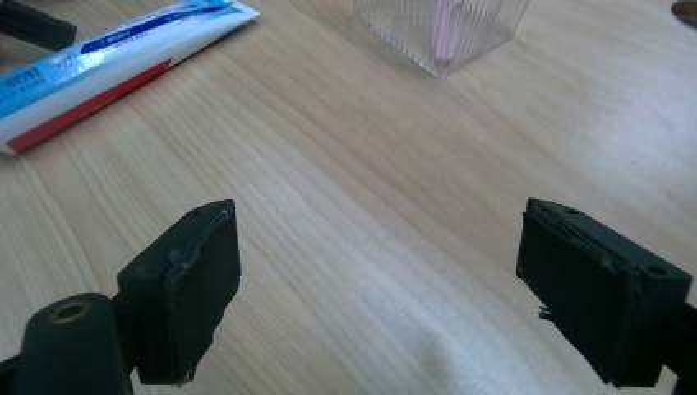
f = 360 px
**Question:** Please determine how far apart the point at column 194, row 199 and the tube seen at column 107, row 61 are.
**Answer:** Roughly 11 cm.

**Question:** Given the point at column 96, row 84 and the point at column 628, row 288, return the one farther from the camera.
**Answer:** The point at column 96, row 84.

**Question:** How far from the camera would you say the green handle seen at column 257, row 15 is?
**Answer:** Green handle not found.

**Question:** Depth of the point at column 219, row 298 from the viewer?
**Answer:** Roughly 8 cm.

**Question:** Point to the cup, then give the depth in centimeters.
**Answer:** column 444, row 28, 22 cm

